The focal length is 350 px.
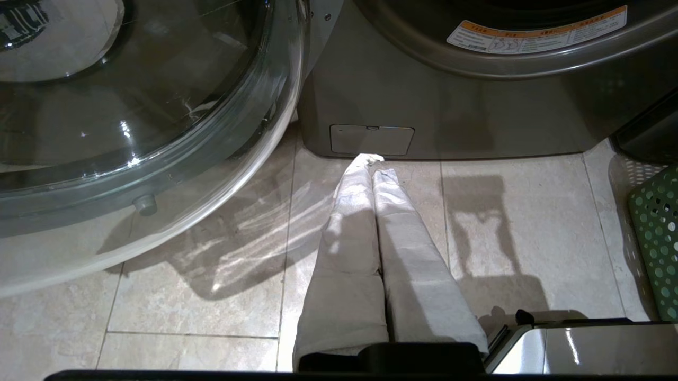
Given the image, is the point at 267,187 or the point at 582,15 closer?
the point at 582,15

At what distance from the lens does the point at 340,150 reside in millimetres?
764

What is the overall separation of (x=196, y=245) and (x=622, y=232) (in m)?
0.908

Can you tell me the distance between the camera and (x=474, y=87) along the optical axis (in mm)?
560

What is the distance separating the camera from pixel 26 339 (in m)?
0.672

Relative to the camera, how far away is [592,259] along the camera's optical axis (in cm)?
71.5

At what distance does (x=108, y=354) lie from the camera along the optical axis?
660 millimetres

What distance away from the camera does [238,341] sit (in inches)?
26.21

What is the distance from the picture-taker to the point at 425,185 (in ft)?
2.580

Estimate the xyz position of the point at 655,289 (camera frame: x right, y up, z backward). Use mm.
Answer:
(609, -186, -662)

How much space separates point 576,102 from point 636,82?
0.279ft

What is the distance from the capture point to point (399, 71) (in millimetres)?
528

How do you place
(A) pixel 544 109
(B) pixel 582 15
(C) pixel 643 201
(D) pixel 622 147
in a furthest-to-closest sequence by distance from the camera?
(D) pixel 622 147 → (C) pixel 643 201 → (A) pixel 544 109 → (B) pixel 582 15

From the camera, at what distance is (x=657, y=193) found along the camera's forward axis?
2.186 ft

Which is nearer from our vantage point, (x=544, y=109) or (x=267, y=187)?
(x=544, y=109)

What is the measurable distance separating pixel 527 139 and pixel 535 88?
0.585ft

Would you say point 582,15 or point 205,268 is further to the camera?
point 205,268

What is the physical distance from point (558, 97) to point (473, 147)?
188 mm

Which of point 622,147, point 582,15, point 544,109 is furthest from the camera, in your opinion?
point 622,147

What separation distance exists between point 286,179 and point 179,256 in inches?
11.03

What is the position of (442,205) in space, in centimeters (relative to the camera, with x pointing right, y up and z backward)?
(22.8, -2.8, -76.6)

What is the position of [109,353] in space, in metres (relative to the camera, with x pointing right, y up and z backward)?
(-0.437, -0.307, -0.660)

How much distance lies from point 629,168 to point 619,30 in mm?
442
